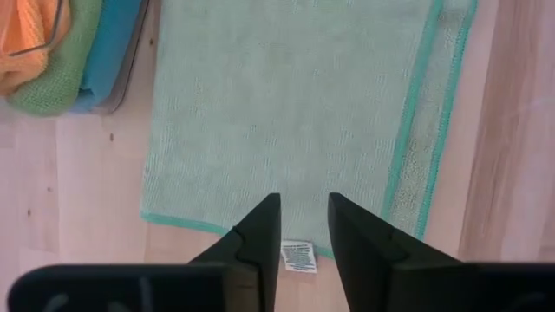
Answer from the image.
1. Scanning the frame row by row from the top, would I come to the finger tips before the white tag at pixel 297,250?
yes
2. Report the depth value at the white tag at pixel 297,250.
8.3 inches
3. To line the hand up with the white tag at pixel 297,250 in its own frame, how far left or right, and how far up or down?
right by 0.1 inches, down by 3.2 inches
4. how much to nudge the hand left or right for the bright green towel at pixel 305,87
right by 0.3 inches
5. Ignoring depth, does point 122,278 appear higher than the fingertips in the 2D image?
no
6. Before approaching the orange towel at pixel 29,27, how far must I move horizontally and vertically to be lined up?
left by 5.6 inches, up by 2.8 inches
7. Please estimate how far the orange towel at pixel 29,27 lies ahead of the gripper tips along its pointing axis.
2.6 inches
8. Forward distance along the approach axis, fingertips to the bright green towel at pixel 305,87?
4.1 inches
